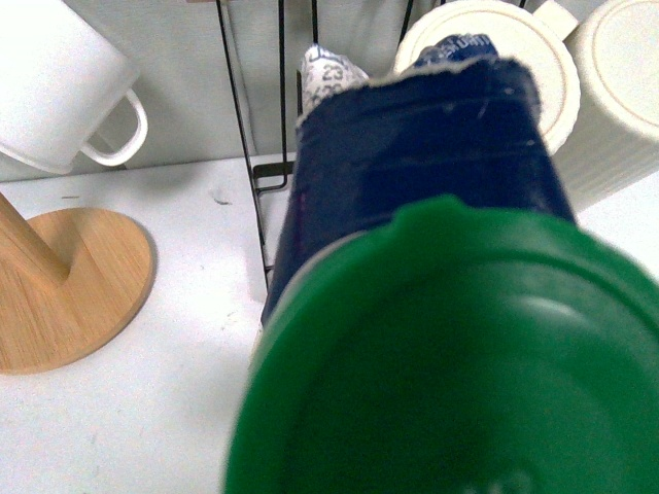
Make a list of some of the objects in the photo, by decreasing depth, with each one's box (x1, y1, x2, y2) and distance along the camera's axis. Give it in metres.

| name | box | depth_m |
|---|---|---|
| black wire rack | [215, 0, 414, 283] | 0.343 |
| wooden mug stand | [0, 195, 154, 374] | 0.268 |
| white mug | [0, 0, 148, 174] | 0.177 |
| white mug | [554, 0, 659, 210] | 0.173 |
| white mug | [393, 0, 580, 154] | 0.162 |
| green lid container | [226, 197, 659, 494] | 0.071 |

